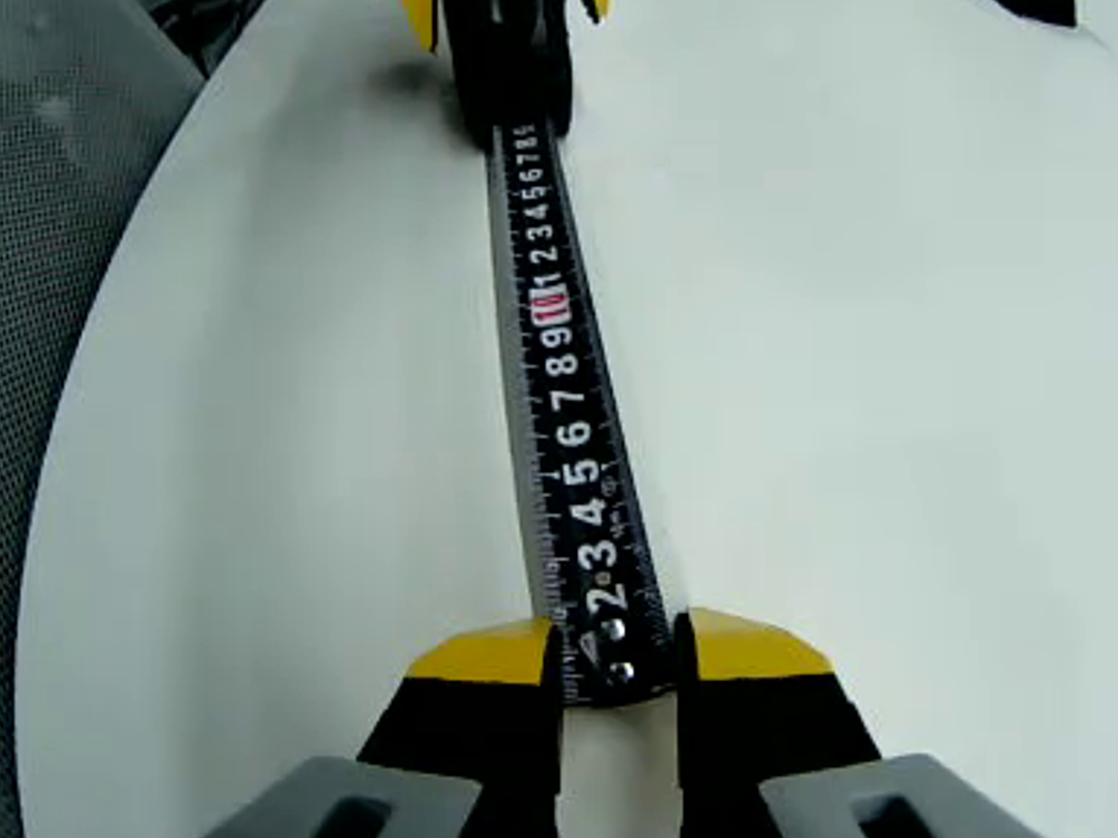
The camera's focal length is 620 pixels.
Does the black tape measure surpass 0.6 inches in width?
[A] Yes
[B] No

A

